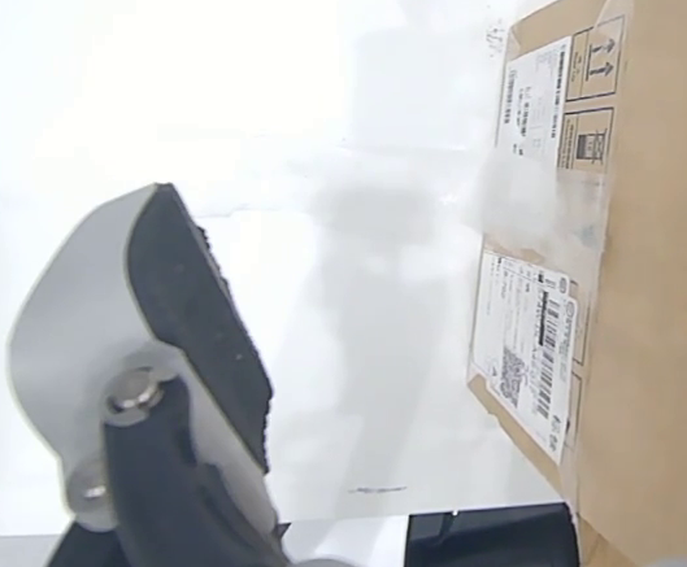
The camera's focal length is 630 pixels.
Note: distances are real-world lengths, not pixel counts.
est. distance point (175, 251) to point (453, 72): 30 centimeters
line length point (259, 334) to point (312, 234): 7 centimeters
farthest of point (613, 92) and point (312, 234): Point (312, 234)
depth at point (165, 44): 36 centimeters
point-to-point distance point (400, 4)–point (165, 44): 13 centimeters
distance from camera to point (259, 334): 39 centimeters
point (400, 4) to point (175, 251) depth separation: 25 centimeters
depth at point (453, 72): 37 centimeters
